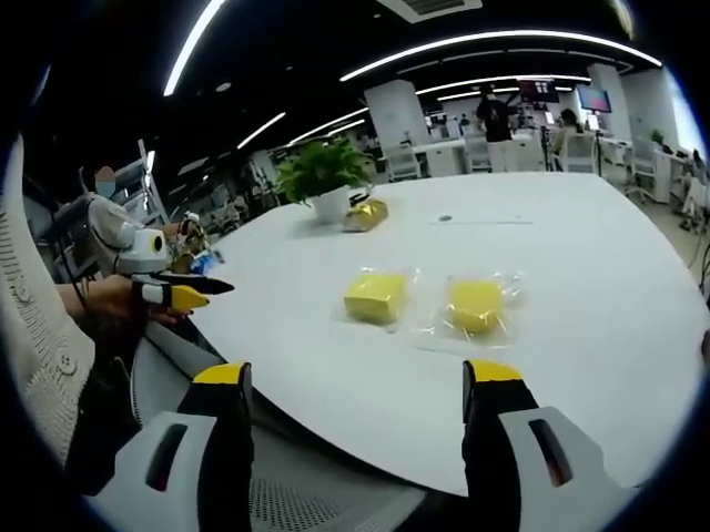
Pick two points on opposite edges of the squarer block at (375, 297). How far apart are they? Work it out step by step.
Physical size ≈ 9.4 cm
Opposite edges: (345, 295), (404, 300)
Apparent size = √((404 - 345)² + (300 - 295)²) = 59 px
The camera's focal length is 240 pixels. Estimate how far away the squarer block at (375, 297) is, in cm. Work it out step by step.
Distance = focal length · physical size / apparent size = 240 · 9.4 / 59 = 38.2 cm
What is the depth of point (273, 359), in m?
0.350
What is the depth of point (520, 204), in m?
0.560
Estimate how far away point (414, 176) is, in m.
3.279
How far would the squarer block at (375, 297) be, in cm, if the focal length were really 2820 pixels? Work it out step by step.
Distance = focal length · physical size / apparent size = 2820 · 9.4 / 59 = 449.3 cm
